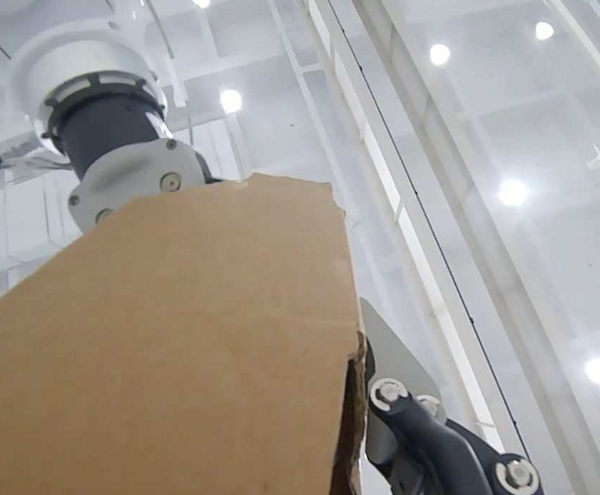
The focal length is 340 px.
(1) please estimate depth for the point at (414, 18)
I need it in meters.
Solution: Roughly 7.37m.
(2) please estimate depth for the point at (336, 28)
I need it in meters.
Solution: Roughly 7.25m.
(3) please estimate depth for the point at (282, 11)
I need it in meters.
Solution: Roughly 8.87m.
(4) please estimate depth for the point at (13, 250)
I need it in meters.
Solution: Roughly 7.94m.
